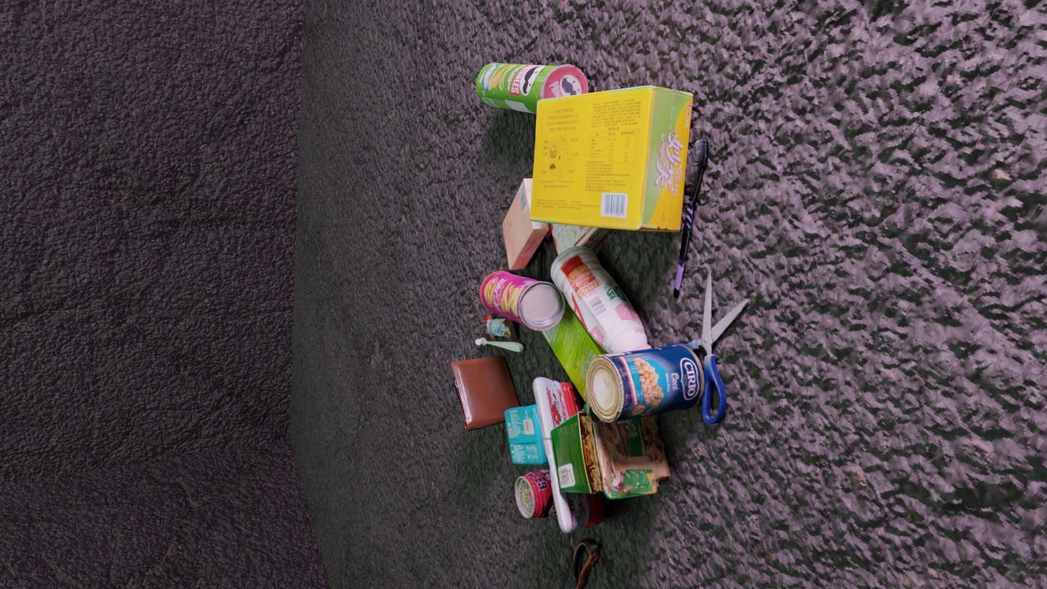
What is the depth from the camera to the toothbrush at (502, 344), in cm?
131.7
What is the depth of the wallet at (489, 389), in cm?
128.3
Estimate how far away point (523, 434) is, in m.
1.156
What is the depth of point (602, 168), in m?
0.863
